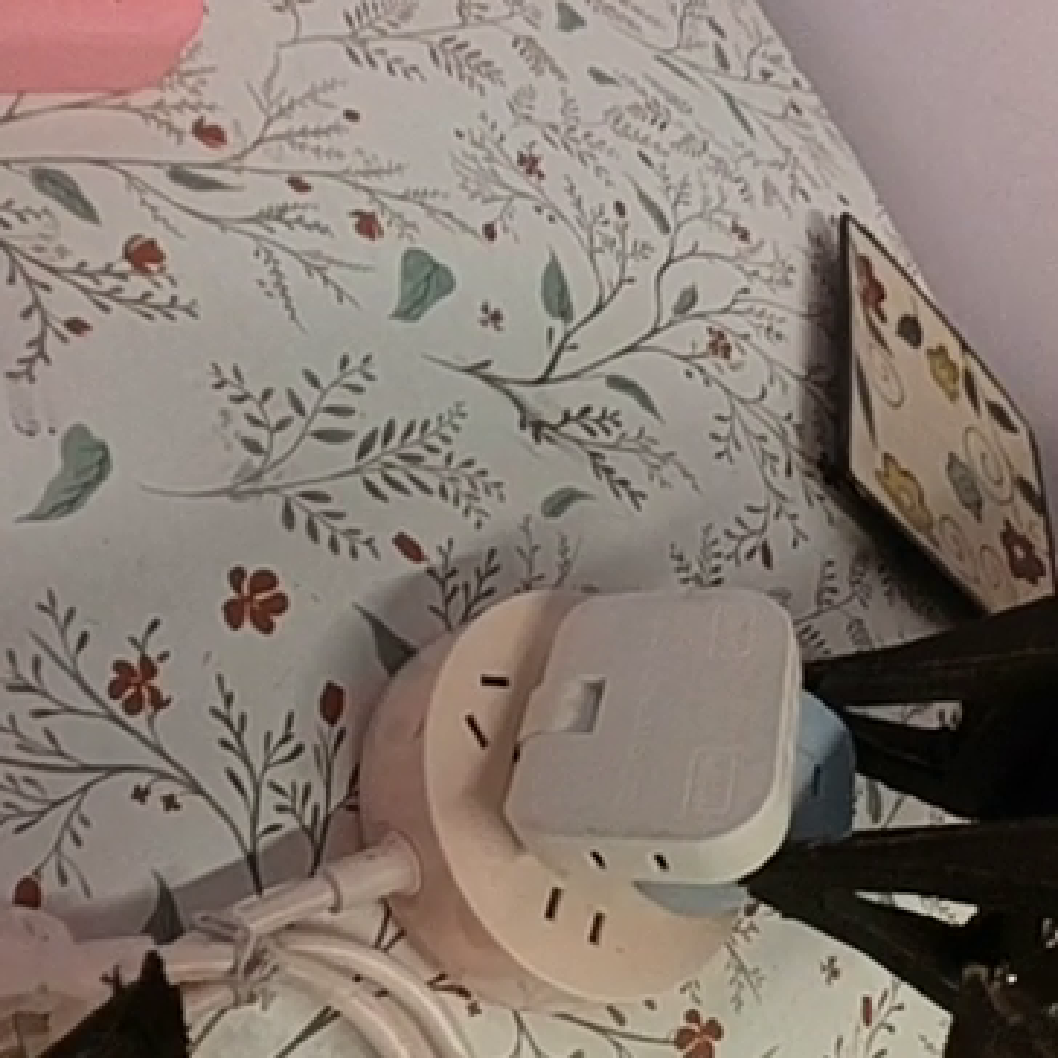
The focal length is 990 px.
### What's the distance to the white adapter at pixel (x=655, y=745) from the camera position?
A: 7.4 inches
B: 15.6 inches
A

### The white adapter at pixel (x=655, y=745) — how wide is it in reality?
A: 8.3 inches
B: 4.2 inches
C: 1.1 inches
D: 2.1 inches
D

